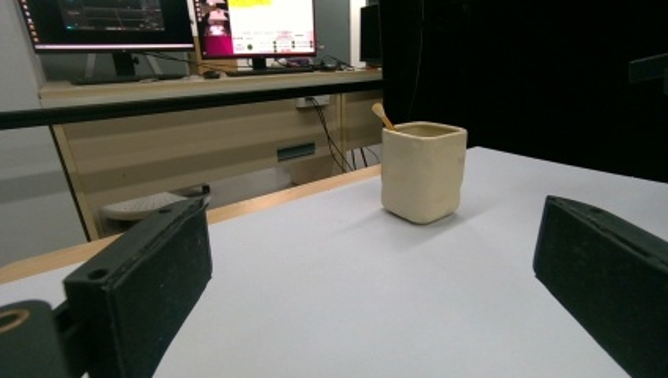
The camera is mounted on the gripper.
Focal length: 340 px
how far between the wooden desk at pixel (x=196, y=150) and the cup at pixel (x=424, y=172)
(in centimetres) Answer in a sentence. From the wooden desk at pixel (x=196, y=150) to the cup at pixel (x=424, y=172) it is 121.8 centimetres.
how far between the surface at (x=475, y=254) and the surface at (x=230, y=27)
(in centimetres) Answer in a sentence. From the surface at (x=475, y=254) to the surface at (x=230, y=27) it is 167.5 centimetres.
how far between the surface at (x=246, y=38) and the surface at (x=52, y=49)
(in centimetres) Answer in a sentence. From the surface at (x=246, y=38) to the surface at (x=52, y=49) it is 78.2 centimetres.
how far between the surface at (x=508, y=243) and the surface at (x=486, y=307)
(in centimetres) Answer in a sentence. From the surface at (x=508, y=243) to the surface at (x=486, y=307) it is 11.8 centimetres.
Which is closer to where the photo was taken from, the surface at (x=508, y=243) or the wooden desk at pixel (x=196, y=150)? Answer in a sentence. Comparing the surface at (x=508, y=243) and the wooden desk at pixel (x=196, y=150), the smaller distance from the camera belongs to the surface at (x=508, y=243).
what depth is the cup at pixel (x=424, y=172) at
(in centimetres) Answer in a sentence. From the viewpoint of this photo, the cup at pixel (x=424, y=172) is 37.8 centimetres away.
